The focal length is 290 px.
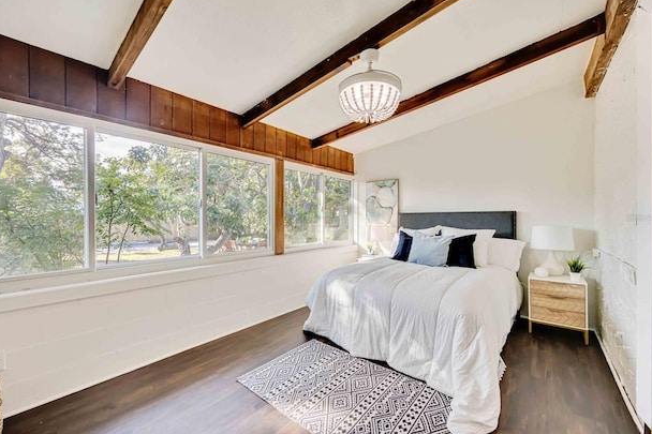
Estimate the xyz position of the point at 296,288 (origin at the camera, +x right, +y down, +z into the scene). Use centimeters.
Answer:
(-40, 96, 386)

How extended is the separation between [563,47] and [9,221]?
4.33 metres

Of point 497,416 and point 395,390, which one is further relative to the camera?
point 395,390

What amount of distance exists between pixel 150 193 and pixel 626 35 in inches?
149

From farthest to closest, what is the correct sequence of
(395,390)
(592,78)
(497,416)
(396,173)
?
(396,173) > (592,78) > (395,390) > (497,416)

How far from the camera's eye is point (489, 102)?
363 cm

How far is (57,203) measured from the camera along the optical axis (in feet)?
6.70

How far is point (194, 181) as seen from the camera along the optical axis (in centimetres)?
289

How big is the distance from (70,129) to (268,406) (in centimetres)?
245

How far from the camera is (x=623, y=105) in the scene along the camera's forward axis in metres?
2.10

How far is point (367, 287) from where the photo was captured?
253 centimetres

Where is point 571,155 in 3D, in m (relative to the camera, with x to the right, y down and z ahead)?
(2.76, -0.69, 3.30)

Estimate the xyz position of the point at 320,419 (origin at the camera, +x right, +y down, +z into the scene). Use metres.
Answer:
(-0.04, 1.24, 1.76)

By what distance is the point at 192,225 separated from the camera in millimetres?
2865

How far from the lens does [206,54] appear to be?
2.15 metres

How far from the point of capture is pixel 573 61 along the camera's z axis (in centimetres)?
291

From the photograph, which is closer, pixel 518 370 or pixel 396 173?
pixel 518 370

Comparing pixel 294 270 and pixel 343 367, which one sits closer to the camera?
pixel 343 367

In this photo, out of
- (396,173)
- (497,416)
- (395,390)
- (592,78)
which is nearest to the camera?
(497,416)

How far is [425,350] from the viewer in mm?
2137

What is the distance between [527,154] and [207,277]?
3.93 m

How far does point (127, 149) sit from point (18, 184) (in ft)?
2.39

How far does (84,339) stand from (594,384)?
147 inches
